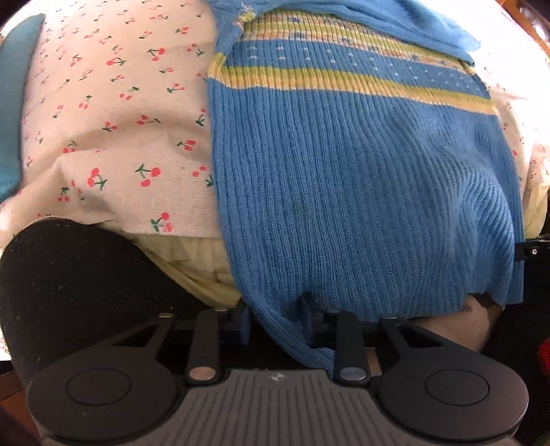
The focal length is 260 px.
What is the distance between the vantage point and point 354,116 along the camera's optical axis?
0.537 ft

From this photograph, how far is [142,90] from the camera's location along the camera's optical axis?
5.63 inches

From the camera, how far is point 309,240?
14.4 centimetres

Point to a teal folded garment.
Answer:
(14, 103)

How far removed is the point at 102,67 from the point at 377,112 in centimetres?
23.1

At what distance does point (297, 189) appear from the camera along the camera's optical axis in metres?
0.146

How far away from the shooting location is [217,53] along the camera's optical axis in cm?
15.0

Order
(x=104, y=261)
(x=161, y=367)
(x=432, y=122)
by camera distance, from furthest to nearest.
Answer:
(x=432, y=122)
(x=104, y=261)
(x=161, y=367)

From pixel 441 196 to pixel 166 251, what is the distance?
18.2 cm

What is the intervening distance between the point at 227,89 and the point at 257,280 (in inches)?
5.11

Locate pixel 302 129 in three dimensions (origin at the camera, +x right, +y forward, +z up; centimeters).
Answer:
(1.6, 15.6, 7.1)

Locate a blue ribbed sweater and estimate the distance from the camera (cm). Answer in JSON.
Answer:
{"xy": [361, 178], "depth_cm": 15.2}

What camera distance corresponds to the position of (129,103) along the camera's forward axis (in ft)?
0.457

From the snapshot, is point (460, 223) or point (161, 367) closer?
point (161, 367)

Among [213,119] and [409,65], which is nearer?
[213,119]

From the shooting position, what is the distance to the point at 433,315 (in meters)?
0.162

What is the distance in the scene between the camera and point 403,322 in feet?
0.288

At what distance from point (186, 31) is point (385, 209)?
22.5cm

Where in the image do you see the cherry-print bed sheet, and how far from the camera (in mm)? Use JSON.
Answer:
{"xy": [113, 113], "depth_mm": 139}

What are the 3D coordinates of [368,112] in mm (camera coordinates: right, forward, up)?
(69, 168, 95)
